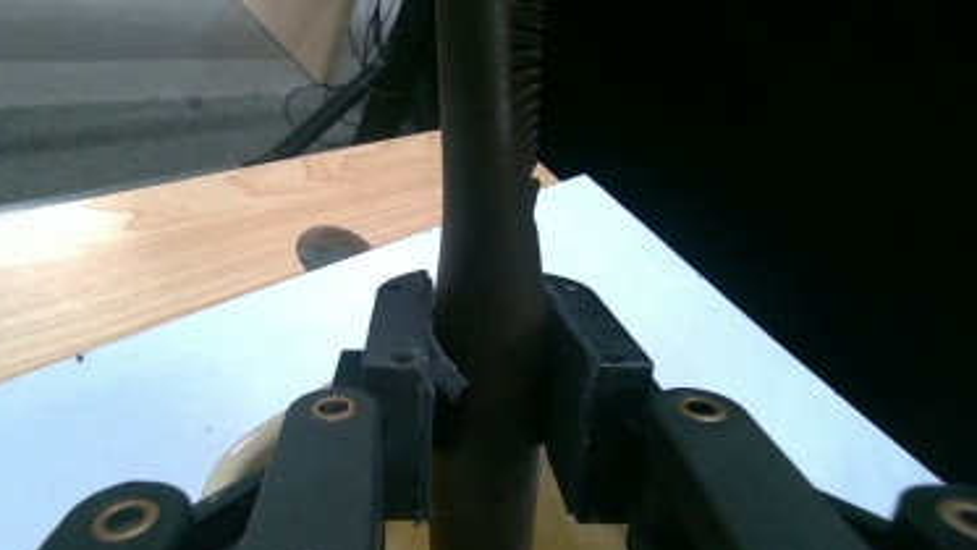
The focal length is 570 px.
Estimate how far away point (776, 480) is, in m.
0.06
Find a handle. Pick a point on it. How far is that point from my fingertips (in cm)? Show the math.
Where the fingertips would meet: at (472, 324), depth: about 11.2 cm
Handle: at (491, 326), depth: about 8.8 cm
Forward = object depth - fingertip depth = 8.8 - 11.2 = -2.4 cm
Right of the fingertips: about 0.1 cm
Down from the fingertips: about 0.0 cm
Total distance = sqrt(forward^2 + right^2 + down^2) = sqrt((-2.4)^2 + 0.1^2 + 0.0^2) = 2.4 cm
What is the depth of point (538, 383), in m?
0.09
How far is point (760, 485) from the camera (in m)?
0.06
